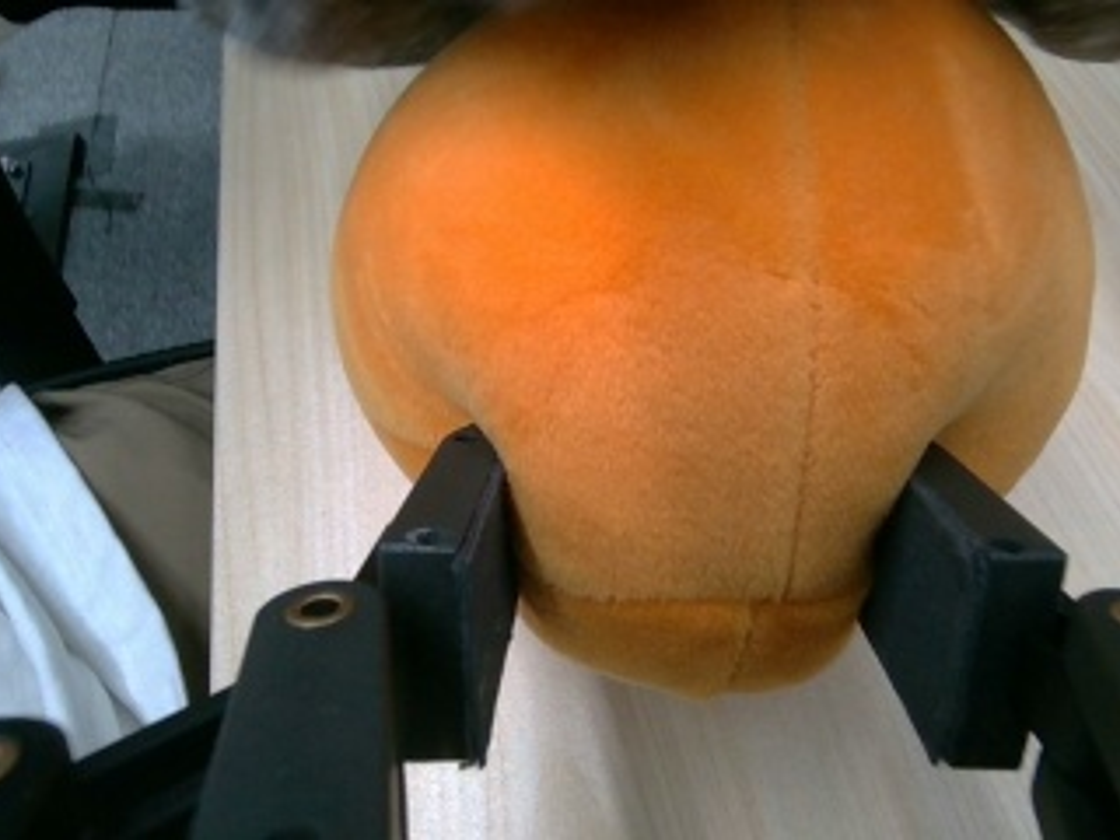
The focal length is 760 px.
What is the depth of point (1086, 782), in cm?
6.5
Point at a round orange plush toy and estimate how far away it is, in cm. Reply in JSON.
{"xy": [715, 253], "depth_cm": 7.2}
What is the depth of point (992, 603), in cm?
7.0
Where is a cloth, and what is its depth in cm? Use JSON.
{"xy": [12, 617], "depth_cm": 22.8}
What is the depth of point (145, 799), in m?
0.06
